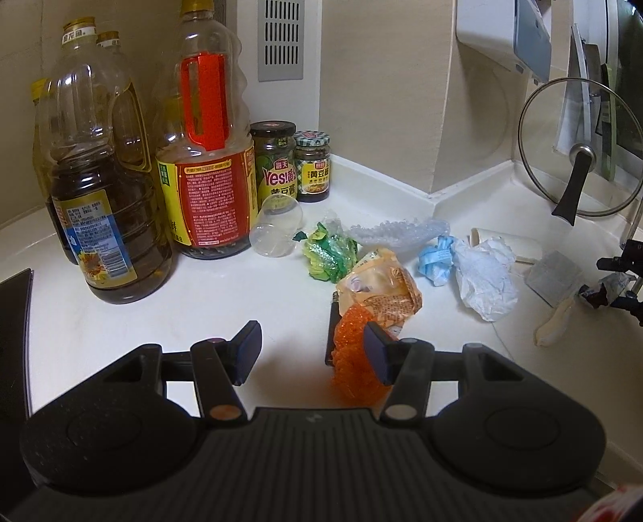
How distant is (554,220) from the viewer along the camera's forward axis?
0.482m

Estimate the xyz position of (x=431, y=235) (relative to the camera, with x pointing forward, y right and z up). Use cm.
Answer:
(28.8, 11.9, 1.9)

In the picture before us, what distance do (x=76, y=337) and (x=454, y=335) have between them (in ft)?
1.239

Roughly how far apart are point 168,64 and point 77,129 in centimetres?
10.8

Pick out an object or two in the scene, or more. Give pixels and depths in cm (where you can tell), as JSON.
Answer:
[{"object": "blue wad", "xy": [435, 261], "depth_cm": 28.3}, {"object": "clear cup", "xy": [277, 229]}, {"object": "yellow wrapper", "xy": [382, 289], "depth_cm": 23.9}, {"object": "white counter", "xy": [120, 329], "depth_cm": 24.6}, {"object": "green wrapper", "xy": [330, 252], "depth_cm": 29.4}, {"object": "orange mesh scrap", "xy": [351, 361]}]

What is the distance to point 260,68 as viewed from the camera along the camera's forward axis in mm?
363

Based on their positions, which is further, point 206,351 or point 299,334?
point 299,334

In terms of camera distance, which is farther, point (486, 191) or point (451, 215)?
point (486, 191)

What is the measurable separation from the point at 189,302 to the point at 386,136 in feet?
1.073

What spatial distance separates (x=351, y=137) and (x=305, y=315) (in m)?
0.294

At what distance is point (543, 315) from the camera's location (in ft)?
0.887

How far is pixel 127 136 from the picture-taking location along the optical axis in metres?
0.223

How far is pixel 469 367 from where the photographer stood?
0.076 metres

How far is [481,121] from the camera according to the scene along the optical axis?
0.383 metres

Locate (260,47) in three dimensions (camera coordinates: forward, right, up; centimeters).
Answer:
(34.5, -7.7, 29.2)

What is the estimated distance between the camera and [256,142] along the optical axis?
0.365m

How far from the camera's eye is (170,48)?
8.49 inches
